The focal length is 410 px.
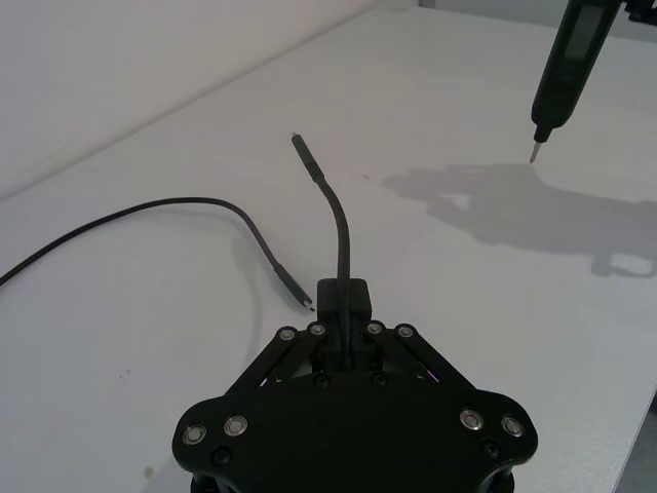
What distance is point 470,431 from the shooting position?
94 millimetres

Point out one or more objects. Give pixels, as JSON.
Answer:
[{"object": "data cable", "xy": [342, 232]}]

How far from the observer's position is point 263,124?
0.44 meters

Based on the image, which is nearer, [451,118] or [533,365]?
[533,365]

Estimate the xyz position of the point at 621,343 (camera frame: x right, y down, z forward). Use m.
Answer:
(0.170, 0.055, 0.231)

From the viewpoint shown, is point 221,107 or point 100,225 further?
point 221,107

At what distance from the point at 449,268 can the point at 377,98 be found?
0.864ft

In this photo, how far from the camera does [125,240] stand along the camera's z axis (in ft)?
1.08

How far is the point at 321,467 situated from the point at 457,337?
0.574 feet

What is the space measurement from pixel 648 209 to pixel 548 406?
0.19 meters

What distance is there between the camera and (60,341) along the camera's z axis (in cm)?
26.7

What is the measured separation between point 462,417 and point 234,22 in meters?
0.55

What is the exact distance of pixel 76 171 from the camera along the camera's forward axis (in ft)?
1.33

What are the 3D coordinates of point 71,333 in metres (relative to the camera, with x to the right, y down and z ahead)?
(-0.174, 0.058, 0.271)

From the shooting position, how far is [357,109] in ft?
1.47

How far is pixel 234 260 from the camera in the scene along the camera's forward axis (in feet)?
1.00

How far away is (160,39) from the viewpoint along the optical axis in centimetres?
44.3
